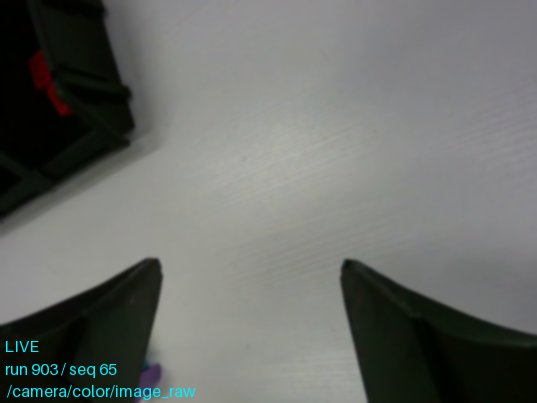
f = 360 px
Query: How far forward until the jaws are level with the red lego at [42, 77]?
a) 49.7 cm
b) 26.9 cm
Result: b) 26.9 cm
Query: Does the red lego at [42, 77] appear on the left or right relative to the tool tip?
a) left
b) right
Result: a) left
